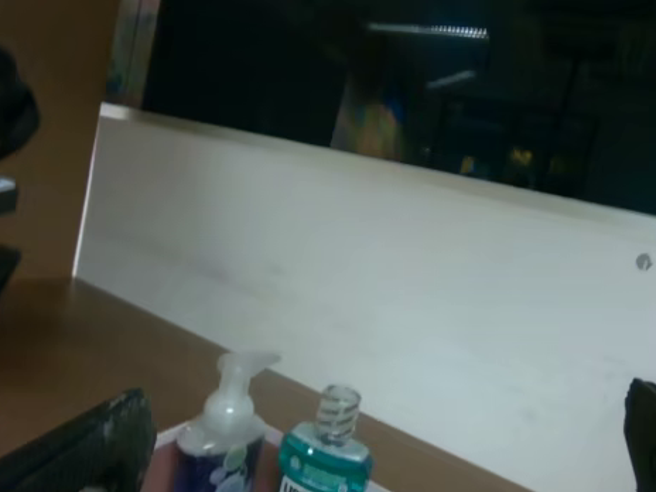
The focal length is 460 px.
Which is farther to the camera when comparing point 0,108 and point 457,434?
point 457,434

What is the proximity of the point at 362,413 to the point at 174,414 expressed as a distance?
0.274 m

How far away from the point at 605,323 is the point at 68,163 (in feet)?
3.399

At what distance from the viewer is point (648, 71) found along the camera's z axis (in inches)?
26.08

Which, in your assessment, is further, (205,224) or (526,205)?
(205,224)

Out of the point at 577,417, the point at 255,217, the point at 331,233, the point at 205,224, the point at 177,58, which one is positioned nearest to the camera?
the point at 577,417

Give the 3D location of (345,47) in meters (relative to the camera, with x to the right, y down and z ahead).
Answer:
(0.038, -0.403, 0.929)

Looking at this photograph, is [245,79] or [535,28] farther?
[245,79]

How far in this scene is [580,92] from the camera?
0.709m

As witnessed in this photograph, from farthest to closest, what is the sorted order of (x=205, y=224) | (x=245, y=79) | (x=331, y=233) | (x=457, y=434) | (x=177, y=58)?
(x=177, y=58) → (x=245, y=79) → (x=205, y=224) → (x=331, y=233) → (x=457, y=434)

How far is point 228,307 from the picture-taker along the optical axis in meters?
0.857

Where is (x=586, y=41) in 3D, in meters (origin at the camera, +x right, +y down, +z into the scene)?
(0.423, -0.335, 0.707)

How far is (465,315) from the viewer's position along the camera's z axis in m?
0.633

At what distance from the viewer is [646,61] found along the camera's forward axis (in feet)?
2.174

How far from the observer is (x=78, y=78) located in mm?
979

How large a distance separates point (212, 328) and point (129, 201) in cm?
33.5

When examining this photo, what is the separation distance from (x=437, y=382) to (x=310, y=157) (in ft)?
1.336

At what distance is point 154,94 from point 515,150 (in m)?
0.900

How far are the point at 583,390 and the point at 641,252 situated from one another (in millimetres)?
190

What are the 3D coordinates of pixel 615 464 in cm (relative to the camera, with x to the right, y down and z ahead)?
(36.0, 27.4, 53.7)

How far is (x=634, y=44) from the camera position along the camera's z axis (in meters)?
0.672

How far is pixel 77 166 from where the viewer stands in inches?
40.22

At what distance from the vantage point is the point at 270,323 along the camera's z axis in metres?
0.808
